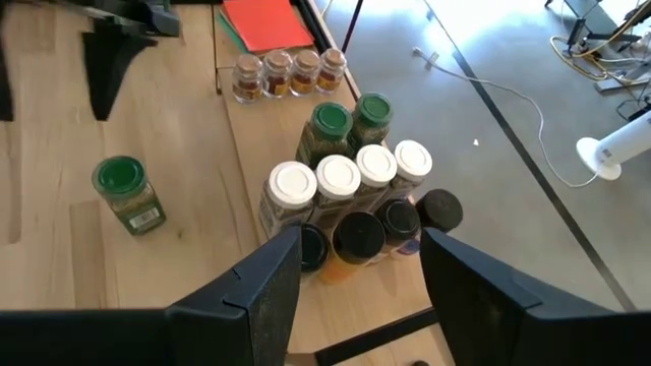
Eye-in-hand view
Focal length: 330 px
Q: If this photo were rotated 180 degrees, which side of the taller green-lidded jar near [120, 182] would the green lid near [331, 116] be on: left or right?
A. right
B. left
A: B
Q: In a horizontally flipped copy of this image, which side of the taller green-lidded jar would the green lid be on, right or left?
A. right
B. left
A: B
